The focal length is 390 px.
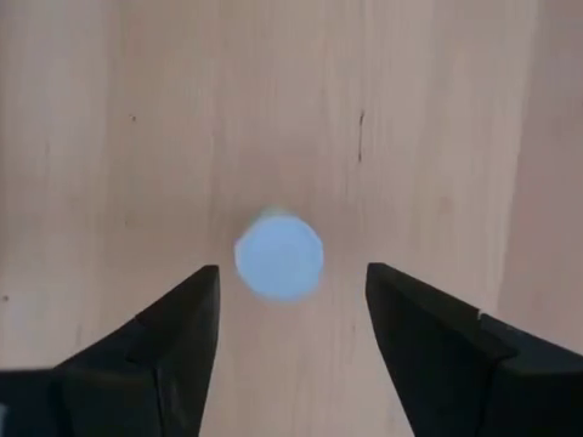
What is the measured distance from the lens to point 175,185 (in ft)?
0.578

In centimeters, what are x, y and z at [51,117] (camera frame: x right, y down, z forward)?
(-10.8, -4.6, 16.7)

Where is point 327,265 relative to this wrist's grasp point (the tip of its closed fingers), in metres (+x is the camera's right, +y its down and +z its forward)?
(0.014, 0.004, 0.077)

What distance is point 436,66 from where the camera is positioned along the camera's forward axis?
183 millimetres

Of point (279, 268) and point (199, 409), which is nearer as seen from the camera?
point (199, 409)

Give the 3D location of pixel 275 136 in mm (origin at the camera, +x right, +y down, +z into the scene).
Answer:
(-8, -37, 179)

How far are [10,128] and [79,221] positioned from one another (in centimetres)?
5.2

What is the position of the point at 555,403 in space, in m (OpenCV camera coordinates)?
(0.032, 0.023, 0.050)

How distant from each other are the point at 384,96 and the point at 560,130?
0.281ft

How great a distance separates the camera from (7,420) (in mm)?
33

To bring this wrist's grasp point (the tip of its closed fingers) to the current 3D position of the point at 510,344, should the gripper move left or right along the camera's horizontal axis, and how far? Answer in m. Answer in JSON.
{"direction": "right", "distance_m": 0.033}

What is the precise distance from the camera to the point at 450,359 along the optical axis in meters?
0.071

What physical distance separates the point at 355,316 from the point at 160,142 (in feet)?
0.401

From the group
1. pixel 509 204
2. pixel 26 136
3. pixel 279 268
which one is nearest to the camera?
pixel 279 268

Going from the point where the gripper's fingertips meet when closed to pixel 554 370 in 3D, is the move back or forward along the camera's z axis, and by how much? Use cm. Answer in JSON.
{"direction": "back", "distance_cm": 5.3}

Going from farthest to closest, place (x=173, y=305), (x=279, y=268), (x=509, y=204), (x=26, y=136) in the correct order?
(x=509, y=204) > (x=26, y=136) > (x=279, y=268) > (x=173, y=305)

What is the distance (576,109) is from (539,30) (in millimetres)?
40

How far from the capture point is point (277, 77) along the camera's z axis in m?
0.176

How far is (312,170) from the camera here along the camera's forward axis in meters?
0.182

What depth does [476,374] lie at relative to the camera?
0.211ft

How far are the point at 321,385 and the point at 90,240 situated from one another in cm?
13.0

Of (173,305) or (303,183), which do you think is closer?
(173,305)

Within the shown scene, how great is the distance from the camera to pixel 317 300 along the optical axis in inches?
7.42

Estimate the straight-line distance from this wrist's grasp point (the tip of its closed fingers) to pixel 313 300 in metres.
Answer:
0.082

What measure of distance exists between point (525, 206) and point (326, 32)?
12.5 centimetres

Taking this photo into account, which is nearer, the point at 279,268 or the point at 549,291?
the point at 279,268

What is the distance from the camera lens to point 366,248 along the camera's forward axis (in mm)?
188
